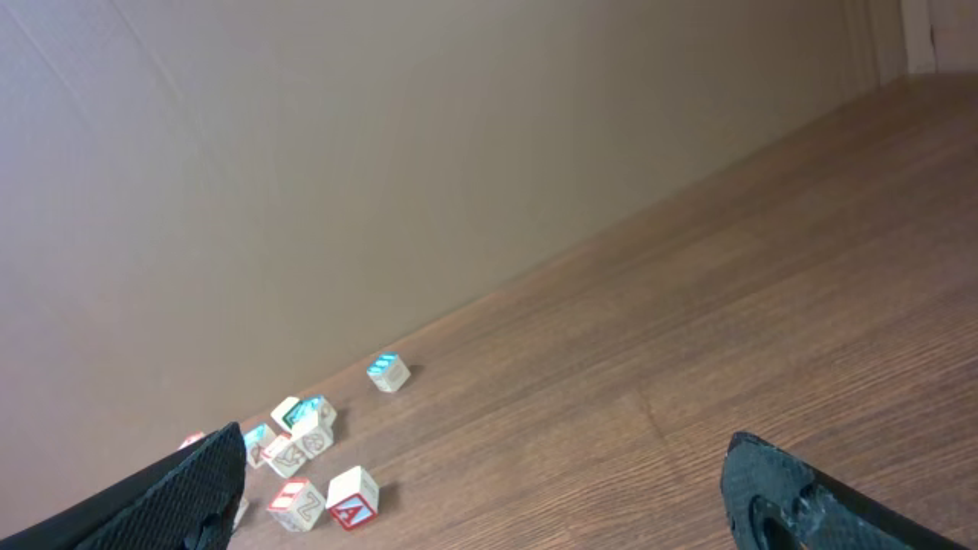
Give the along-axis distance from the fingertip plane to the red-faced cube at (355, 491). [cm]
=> Around 20.2 cm to go.
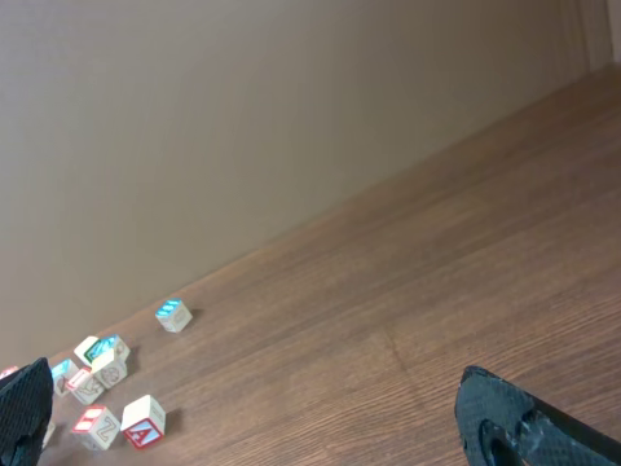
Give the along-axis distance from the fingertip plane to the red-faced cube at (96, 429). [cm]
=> Around 22.0 cm to go.
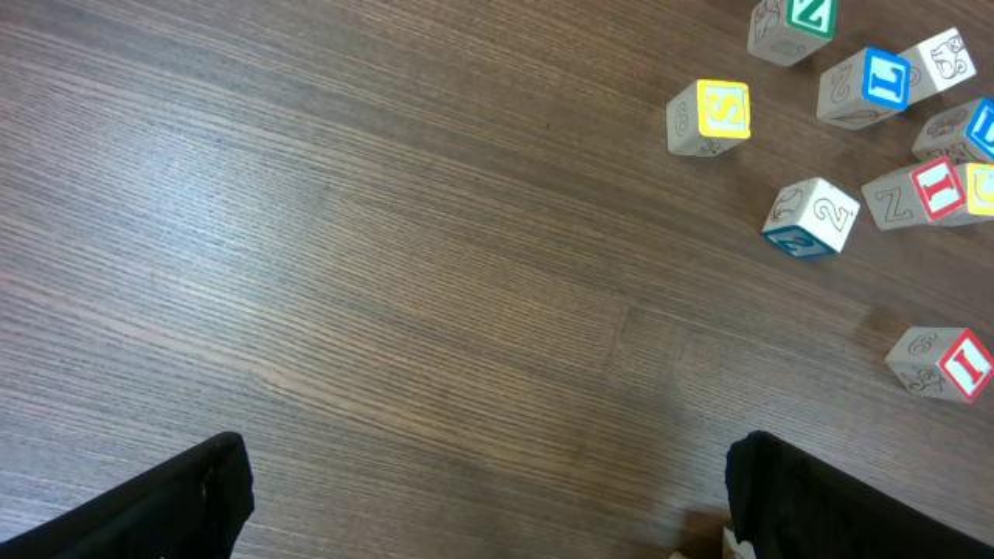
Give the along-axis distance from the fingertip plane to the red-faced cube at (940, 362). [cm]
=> Around 15.1 cm to go.
